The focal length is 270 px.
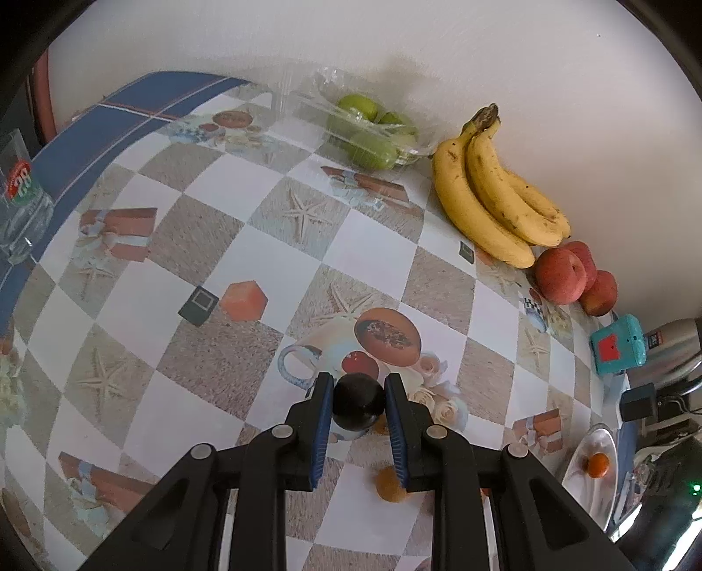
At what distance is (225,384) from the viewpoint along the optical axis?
0.475 feet

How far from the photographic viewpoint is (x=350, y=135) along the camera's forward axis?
0.741 ft

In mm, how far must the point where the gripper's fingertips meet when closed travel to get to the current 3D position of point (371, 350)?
55

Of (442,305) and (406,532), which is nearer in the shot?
(406,532)

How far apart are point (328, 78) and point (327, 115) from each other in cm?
11.9

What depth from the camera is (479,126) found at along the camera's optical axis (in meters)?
0.221

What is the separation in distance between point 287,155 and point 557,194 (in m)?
0.372

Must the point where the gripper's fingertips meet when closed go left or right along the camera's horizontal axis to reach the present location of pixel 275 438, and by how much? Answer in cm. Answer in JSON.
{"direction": "left", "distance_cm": 2.3}

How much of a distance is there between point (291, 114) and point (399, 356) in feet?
0.990

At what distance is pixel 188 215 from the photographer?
171mm

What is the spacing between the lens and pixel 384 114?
0.882 ft

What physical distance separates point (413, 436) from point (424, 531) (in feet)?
0.473

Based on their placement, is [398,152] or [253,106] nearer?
[398,152]

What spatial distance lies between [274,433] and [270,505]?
2.8 centimetres

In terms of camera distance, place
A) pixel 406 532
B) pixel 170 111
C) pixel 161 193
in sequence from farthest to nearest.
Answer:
pixel 170 111 > pixel 161 193 > pixel 406 532

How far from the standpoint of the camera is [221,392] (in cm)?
14.2

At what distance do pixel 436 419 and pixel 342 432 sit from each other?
0.071m

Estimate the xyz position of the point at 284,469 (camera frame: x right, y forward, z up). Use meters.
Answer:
(-0.020, 0.064, -0.044)

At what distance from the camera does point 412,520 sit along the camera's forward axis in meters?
0.144

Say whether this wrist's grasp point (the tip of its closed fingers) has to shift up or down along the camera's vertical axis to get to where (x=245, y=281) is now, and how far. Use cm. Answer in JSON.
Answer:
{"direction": "up", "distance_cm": 5.4}

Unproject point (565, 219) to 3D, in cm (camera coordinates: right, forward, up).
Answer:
(27.6, 26.0, 11.8)

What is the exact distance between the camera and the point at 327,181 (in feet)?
0.742

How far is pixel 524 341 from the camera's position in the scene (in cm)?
23.7

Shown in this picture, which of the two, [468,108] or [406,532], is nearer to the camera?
[406,532]

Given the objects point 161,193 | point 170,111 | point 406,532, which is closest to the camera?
point 406,532

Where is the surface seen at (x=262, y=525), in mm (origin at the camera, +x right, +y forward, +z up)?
(-19, 40, -45)

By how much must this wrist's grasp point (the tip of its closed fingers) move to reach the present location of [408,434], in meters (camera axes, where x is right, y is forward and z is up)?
(0.016, -0.055, -0.003)
